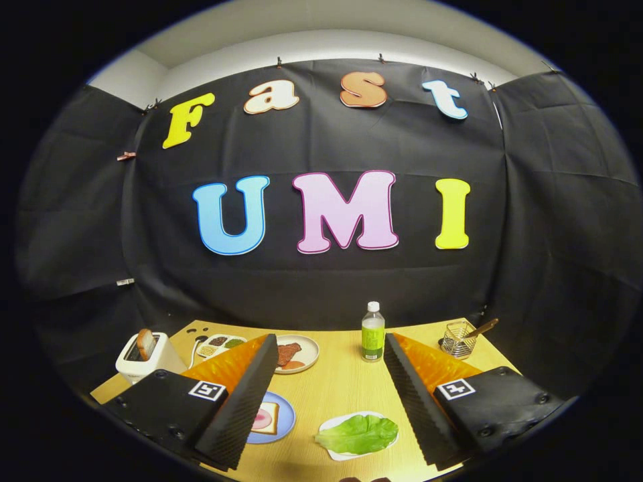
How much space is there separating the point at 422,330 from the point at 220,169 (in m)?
1.02

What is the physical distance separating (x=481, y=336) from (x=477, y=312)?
36.4 centimetres

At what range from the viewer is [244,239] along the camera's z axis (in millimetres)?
780

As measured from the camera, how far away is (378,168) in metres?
0.73

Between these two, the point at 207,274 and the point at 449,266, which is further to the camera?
the point at 207,274

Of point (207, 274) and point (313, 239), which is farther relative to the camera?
point (207, 274)

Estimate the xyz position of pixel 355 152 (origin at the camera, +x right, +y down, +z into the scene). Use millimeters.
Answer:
(117, -370, 730)

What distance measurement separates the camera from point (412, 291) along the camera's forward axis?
29.88 inches

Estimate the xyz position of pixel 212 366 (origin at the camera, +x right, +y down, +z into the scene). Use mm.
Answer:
(-60, 75, 88)

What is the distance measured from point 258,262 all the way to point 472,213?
0.87m

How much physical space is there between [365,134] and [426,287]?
0.71 metres

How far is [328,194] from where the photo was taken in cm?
74.1

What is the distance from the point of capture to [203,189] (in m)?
0.77

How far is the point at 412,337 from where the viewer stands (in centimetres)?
60.7

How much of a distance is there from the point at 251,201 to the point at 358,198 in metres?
0.38

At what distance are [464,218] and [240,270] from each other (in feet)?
2.98

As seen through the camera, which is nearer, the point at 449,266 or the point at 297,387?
the point at 297,387

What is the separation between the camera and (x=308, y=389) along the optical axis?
0.42 metres

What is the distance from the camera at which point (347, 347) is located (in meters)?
0.61

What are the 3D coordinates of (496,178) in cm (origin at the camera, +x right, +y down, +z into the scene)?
(77.1, -33.6, 71.1)

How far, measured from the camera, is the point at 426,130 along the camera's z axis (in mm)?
711
